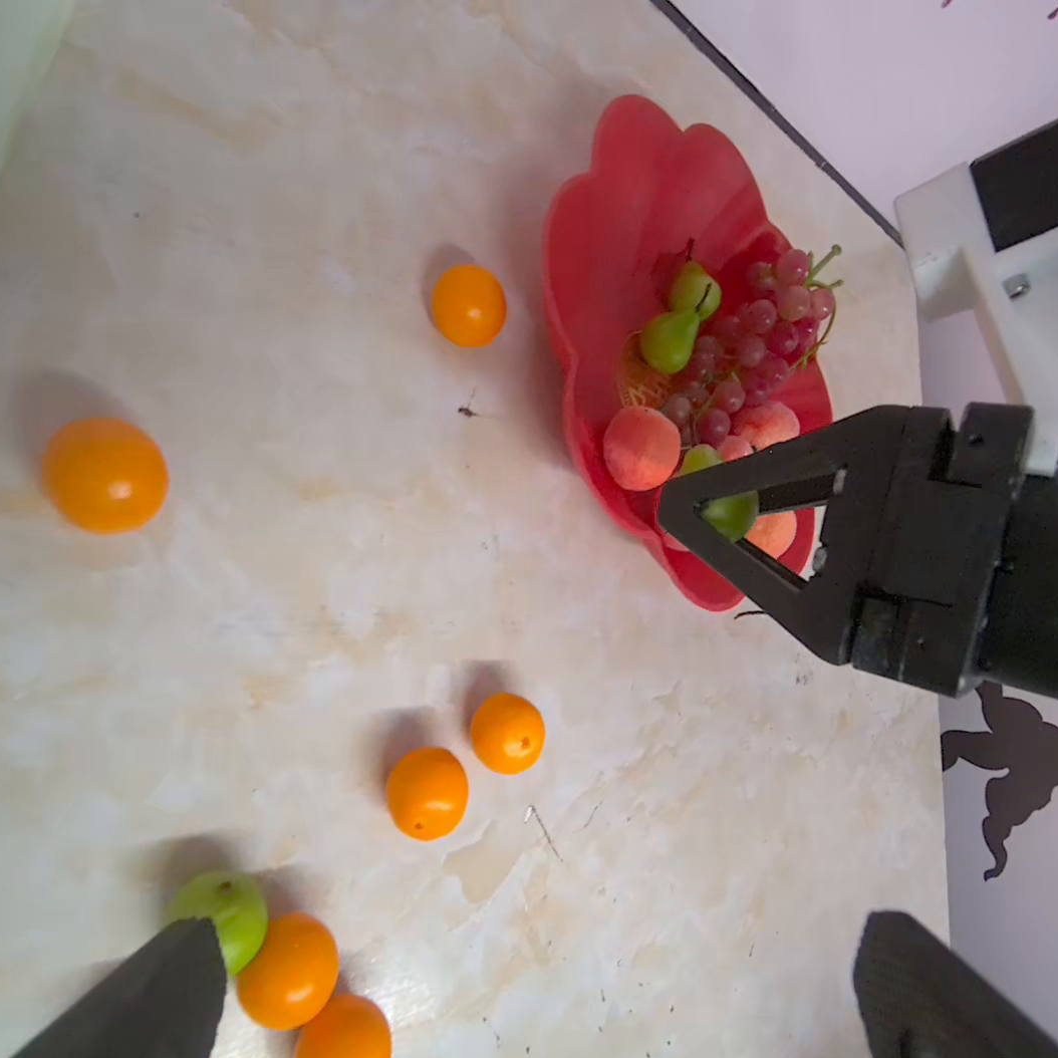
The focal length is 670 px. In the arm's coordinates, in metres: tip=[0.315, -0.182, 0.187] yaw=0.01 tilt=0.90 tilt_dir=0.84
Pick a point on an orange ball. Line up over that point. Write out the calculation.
Orange ball: at (346, 1039)
Going straight down, the gripper lands at: (190, 803)
Offset right in the image ≈ 0.049 m
Offset up in the image ≈ -0.075 m
Image right, in the arm's axes = (cos(yaw), sin(yaw)) = (cos(0.01), sin(0.01)) = (1.000, 0.010)
Image up, in the arm's axes = (-sin(yaw), cos(yaw)) = (-0.010, 1.000)
Move = offset right · image right + offset up · image up = 0.049 · (1.000, 0.010) + (-0.075) · (-0.010, 1.000) = (0.050, -0.075) m
Goal = tip + move = (0.315, -0.182) + (0.050, -0.075) = (0.365, -0.257) m
Length of the move = √(0.050² + (-0.075)²) = 0.090 m
Lined up before the move (within 0.02 m)? 0.090 ≥ 0.02, so no
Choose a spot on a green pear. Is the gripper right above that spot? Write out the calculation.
Green pear: at (219, 896)
Going straight down, the gripper lands at: (190, 803)
Offset right in the image ≈ 0.005 m
Offset up in the image ≈ -0.024 m
Image right, in the arm's axes = (cos(yaw), sin(yaw)) = (cos(0.01), sin(0.01)) = (1.000, 0.010)
Image up, in the arm's axes = (-sin(yaw), cos(yaw)) = (-0.010, 1.000)
Move = offset right · image right + offset up · image up = 0.005 · (1.000, 0.010) + (-0.024) · (-0.010, 1.000) = (0.005, -0.024) m
Goal = tip + move = (0.315, -0.182) + (0.005, -0.024) = (0.320, -0.206) m
Length of the move = √(0.005² + (-0.024)²) = 0.025 m
Lined up (within 0.02 m)? 0.025 ≥ 0.02, so no
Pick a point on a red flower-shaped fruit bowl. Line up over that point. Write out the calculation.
Red flower-shaped fruit bowl: at (668, 190)
Going straight down, the gripper lands at: (190, 803)
Offset right in the image ≈ 0.218 m
Offset up in the image ≈ 0.293 m
Image right, in the arm's axes = (cos(yaw), sin(yaw)) = (cos(0.01), sin(0.01)) = (1.000, 0.010)
Image up, in the arm's axes = (-sin(yaw), cos(yaw)) = (-0.010, 1.000)
Move = offset right · image right + offset up · image up = 0.218 · (1.000, 0.010) + 0.293 · (-0.010, 1.000) = (0.215, 0.295) m
Goal = tip + move = (0.315, -0.182) + (0.215, 0.295) = (0.530, 0.113) m
Length of the move = √(0.215² + 0.295²) = 0.365 m
Lined up before the move (within 0.02 m)? 0.365 ≥ 0.02, so no
